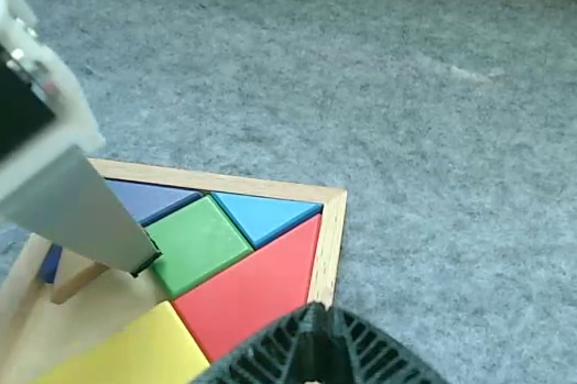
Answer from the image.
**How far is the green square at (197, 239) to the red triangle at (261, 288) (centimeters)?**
3.4

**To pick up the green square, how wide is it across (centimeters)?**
3.4

